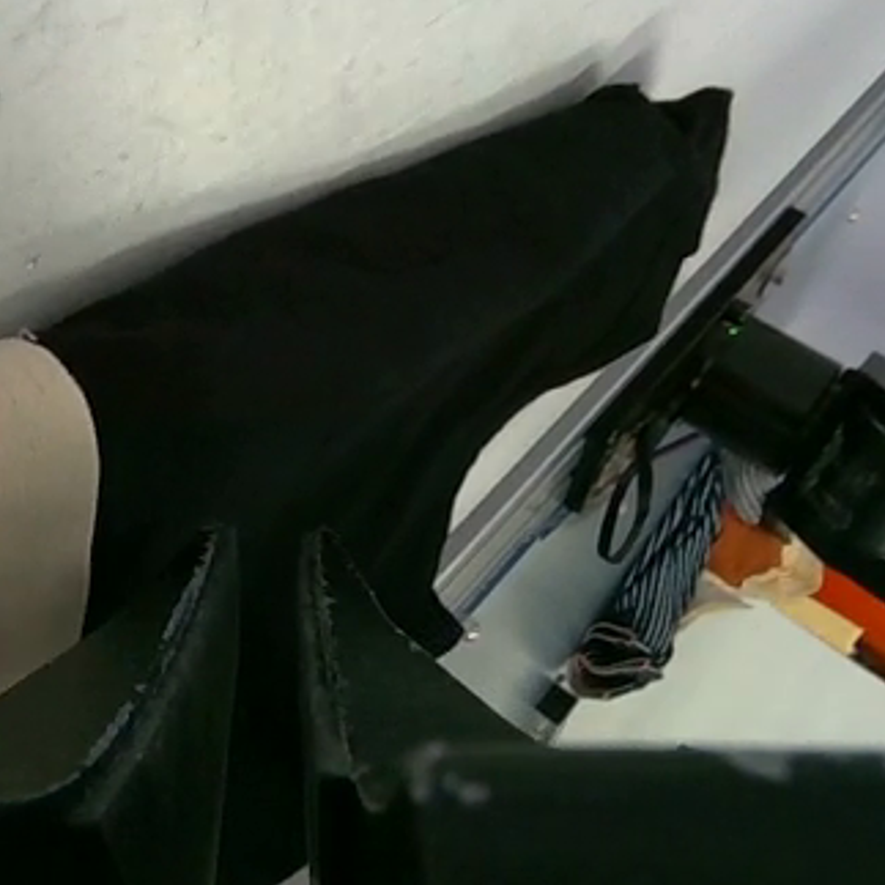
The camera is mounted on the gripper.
> how much further does the gripper need to advance to be level with the black cloth at (x=310, y=376)
(in metres)
That'd be 0.031 metres.
> In which direction and by how much should the end effector translate sideways to align with the black cloth at (x=310, y=376) (metres)?
0.005 metres to the right or so.
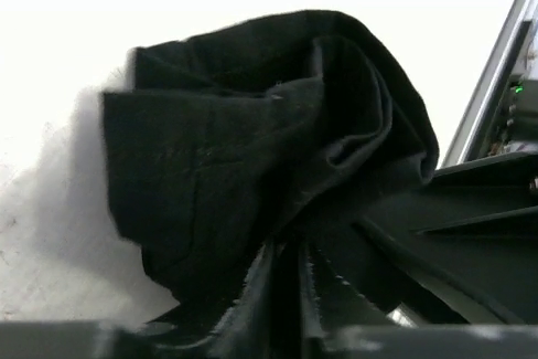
> In which direction and by how much should the end effector translate sideways to align with the black cloth at (x=264, y=127) (metres)?
0.005 metres to the left or so.
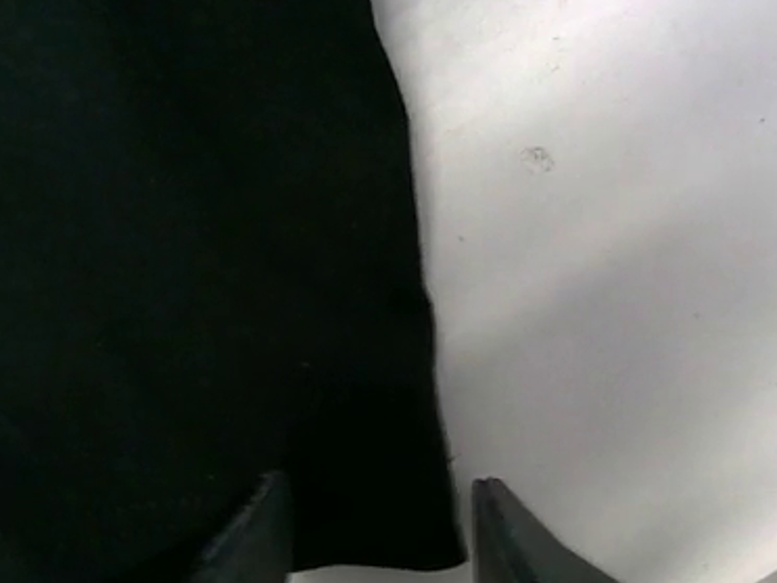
> In which direction and by how much should the end effector translate sideways to align with the black fabric at (x=90, y=266) (metres)?
0.051 metres to the left or so.
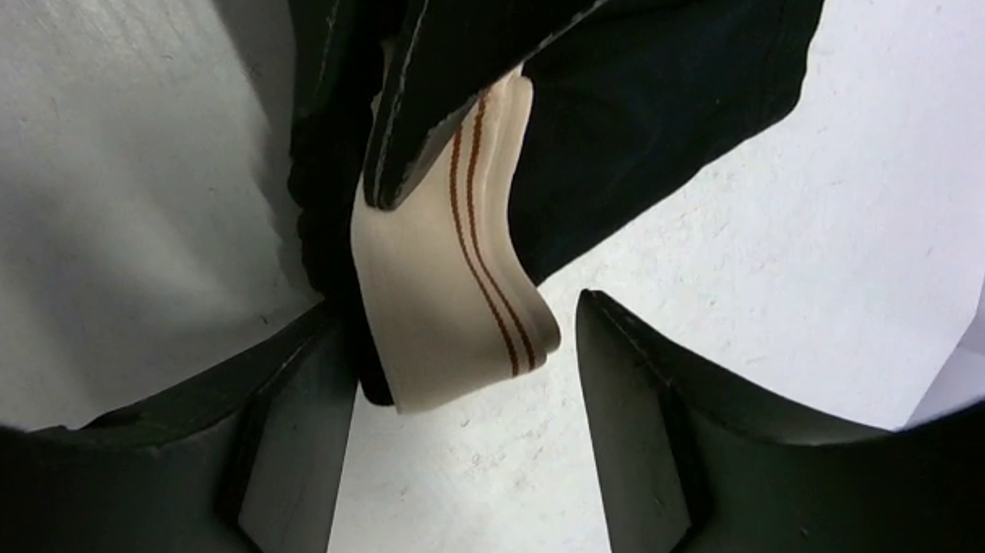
> In which direction and by how much should the end effector translate sideways to align with the black cloth at (x=690, y=62) (metres)?
0.068 metres to the right or so.
